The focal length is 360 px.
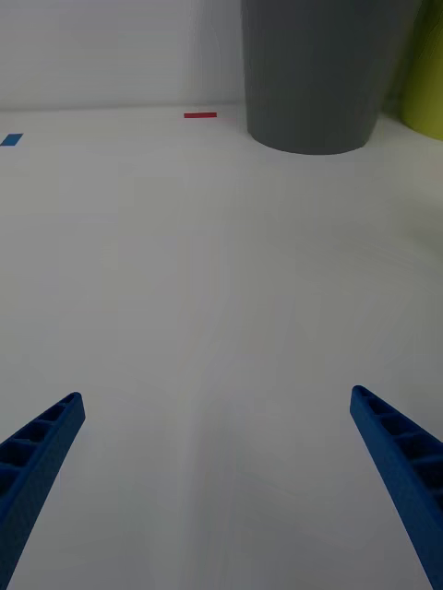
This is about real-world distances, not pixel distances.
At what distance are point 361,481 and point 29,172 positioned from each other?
0.41 metres

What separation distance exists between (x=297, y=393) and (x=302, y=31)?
323 mm

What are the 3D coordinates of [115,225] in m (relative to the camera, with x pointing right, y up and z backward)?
(-0.091, 0.062, -0.315)

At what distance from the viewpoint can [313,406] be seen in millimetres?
194

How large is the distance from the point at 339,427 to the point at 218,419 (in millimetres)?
62

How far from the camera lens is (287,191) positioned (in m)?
0.35

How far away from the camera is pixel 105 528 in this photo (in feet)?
0.51

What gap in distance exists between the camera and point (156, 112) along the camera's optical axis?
0.51m

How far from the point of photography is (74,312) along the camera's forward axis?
243 millimetres

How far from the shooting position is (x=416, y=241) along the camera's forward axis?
297mm

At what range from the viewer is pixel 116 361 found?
0.706 ft

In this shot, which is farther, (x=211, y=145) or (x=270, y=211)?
(x=211, y=145)

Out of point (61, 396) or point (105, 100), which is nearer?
point (61, 396)

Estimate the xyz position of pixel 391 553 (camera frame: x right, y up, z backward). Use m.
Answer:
(0.070, -0.105, -0.147)

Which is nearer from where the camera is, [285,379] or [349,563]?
[349,563]

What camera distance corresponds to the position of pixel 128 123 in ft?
1.58

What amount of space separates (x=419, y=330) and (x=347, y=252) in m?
0.08

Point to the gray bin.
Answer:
(318, 75)
